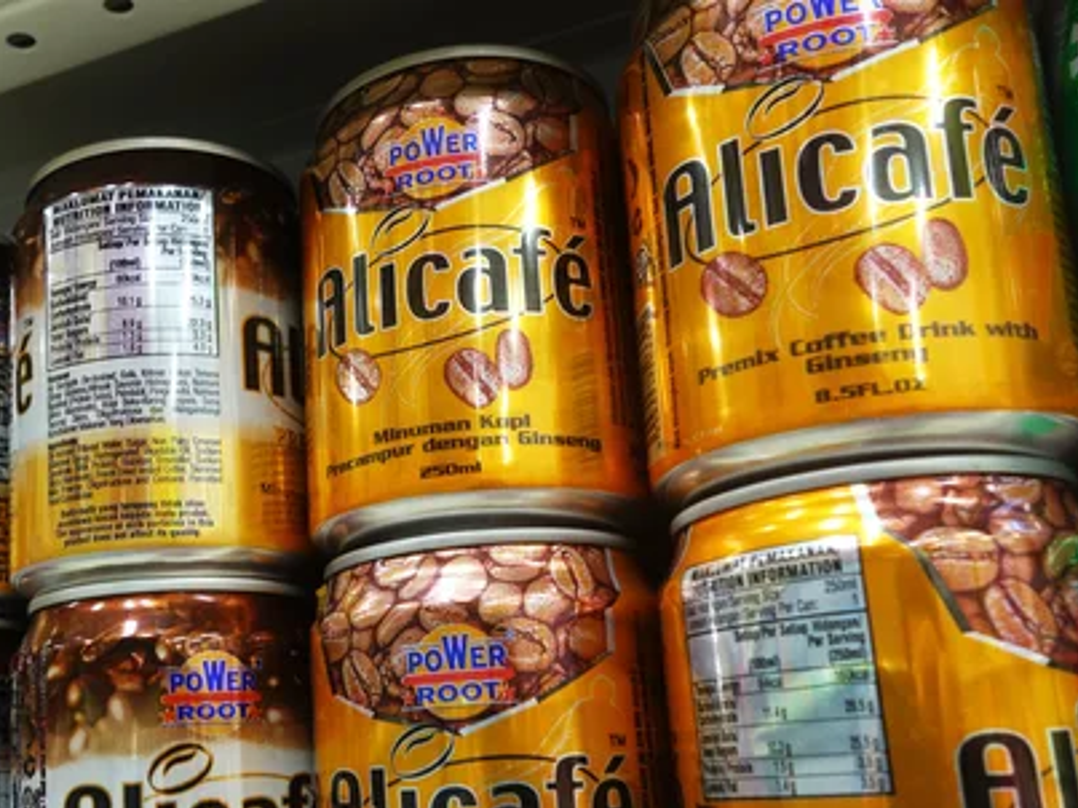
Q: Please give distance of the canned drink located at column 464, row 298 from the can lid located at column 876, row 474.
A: about 3.0 inches
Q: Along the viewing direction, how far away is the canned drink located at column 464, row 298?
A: about 14.0 inches
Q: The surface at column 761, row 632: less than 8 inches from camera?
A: no
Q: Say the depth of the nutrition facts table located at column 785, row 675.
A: about 12.4 inches
